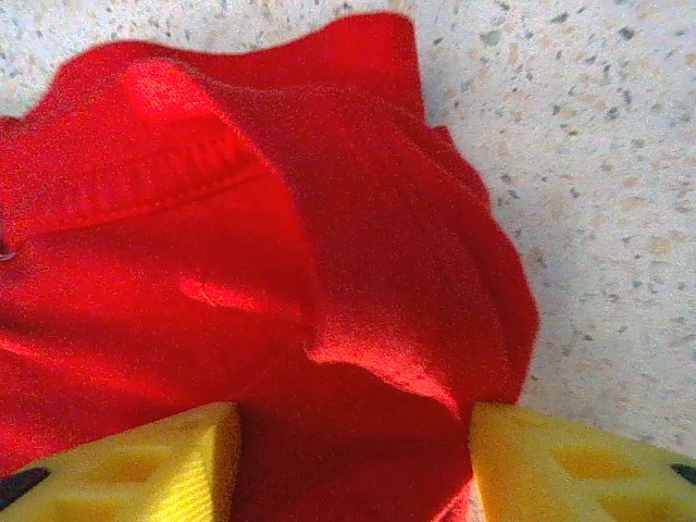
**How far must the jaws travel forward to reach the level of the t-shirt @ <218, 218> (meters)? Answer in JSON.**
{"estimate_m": 0.040}

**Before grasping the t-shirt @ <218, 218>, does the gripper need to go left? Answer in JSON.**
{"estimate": true}

